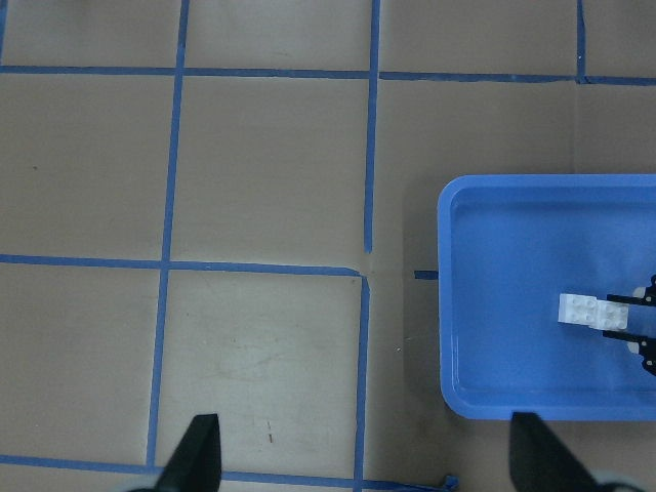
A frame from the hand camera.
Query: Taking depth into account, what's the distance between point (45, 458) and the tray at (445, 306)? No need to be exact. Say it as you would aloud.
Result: Fifty centimetres.
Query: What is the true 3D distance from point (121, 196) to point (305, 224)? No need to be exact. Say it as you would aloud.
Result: Twenty-three centimetres.
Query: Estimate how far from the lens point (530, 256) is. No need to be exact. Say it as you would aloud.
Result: Fifty-four centimetres.
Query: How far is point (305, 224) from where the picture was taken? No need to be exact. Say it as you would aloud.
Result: Fifty-seven centimetres.
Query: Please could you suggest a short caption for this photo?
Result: Blue tray on a taped grid surface
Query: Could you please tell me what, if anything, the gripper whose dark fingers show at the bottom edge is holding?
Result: It isn't holding anything.
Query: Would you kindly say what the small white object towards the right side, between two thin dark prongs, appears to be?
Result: A white toy building brick
